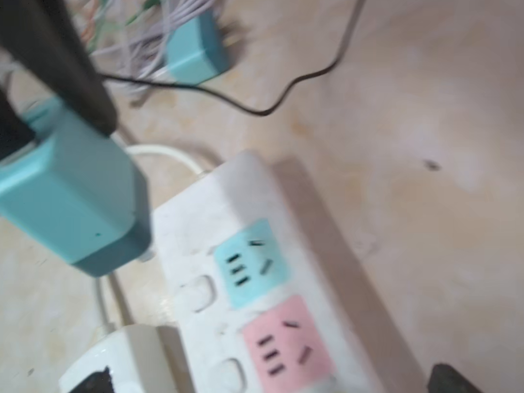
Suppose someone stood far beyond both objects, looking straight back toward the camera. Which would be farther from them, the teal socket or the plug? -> The plug
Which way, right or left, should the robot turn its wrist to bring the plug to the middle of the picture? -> Left
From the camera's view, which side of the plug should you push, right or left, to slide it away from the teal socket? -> Right
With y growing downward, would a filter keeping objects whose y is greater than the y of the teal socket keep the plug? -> No
